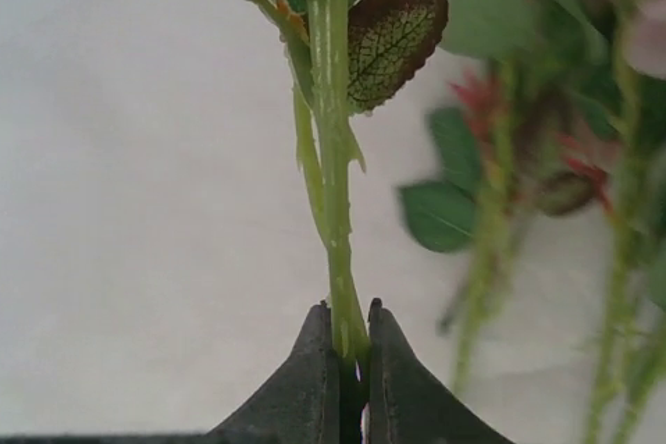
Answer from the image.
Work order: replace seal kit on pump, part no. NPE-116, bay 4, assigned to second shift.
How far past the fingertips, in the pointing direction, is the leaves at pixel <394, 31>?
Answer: About 0.021m.
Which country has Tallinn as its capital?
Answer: Estonia
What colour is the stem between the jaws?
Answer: Light green
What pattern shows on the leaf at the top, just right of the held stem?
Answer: A net of fine veins
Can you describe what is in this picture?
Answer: A gripper's dark jaws hold an upright plant stem over a pale surface, with more leafy stems blurred on the right.
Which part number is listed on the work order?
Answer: NPE-116
